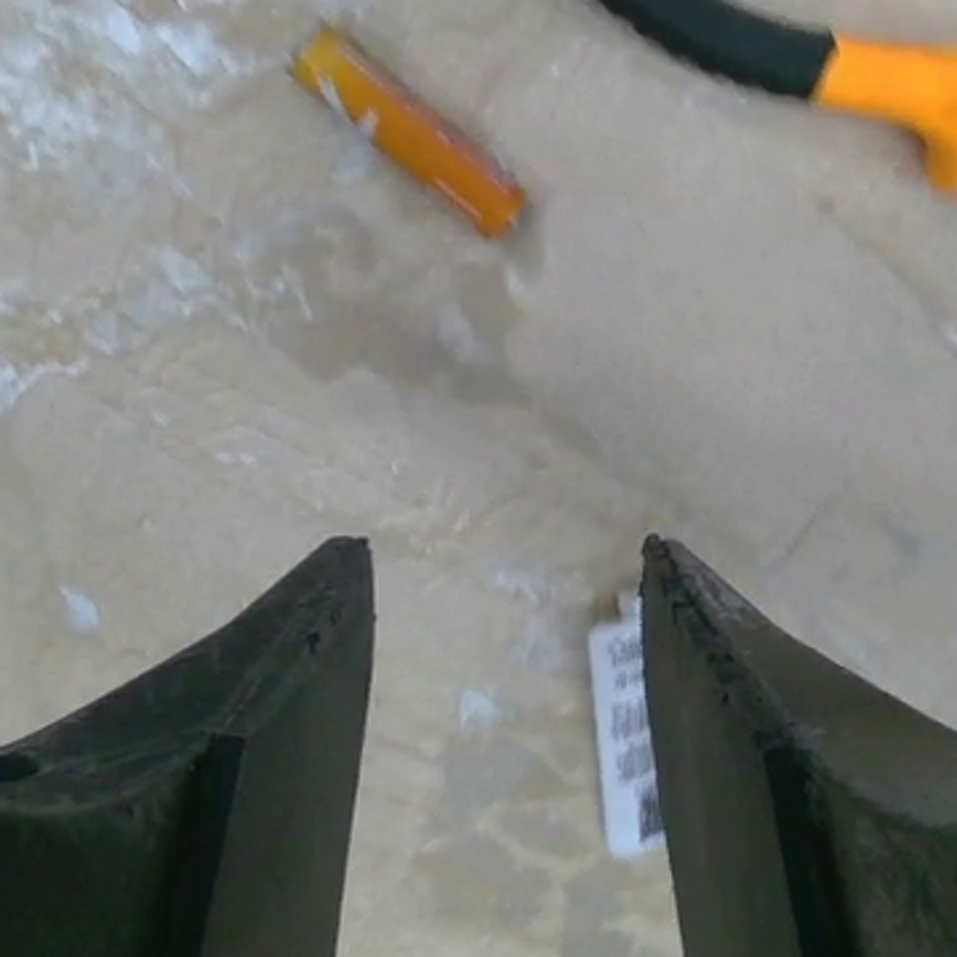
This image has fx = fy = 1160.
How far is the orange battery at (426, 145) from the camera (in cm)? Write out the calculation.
True span ≈ 4.2 cm
Opposite edges: (304, 45), (516, 219)
Apparent span = √((516 - 304)² + (219 - 45)²) = 274 px
Depth = focal length × true span / apparent span = 1160 × 4.2 / 274 = 17.8 cm
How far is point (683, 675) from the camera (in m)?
0.105
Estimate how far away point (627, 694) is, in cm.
21.8
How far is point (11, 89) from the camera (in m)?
0.186
